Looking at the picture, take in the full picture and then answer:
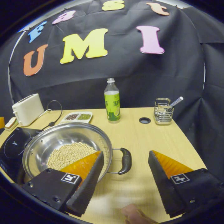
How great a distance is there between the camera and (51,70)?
0.618 metres

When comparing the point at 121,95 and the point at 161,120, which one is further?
the point at 121,95

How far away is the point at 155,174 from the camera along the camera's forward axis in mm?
91

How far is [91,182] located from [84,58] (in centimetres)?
73.9

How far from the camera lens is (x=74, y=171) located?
0.087 metres

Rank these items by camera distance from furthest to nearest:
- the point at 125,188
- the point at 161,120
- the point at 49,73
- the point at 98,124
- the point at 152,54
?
1. the point at 49,73
2. the point at 152,54
3. the point at 98,124
4. the point at 161,120
5. the point at 125,188

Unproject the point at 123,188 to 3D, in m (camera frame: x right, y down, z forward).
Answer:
(0.020, 0.208, 0.173)

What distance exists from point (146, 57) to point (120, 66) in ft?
0.621

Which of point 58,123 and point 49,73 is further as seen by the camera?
point 49,73

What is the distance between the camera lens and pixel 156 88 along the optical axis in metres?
0.627

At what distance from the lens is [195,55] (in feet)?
1.377

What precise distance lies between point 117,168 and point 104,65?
64.7 centimetres

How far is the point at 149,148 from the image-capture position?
28.6 cm

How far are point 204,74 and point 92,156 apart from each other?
903 mm

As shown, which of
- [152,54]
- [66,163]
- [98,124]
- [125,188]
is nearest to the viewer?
[125,188]

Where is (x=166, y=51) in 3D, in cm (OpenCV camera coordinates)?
(35.0, -47.7, 48.7)

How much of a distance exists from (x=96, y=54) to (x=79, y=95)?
0.353 metres

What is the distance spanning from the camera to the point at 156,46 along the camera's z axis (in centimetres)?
48.2

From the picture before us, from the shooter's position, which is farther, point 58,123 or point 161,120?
point 58,123

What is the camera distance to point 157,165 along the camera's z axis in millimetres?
92

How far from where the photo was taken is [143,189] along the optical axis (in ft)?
0.525

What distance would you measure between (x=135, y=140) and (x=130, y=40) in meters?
0.679

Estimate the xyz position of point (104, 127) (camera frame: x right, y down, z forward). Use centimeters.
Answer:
(-3.3, 7.4, 43.2)
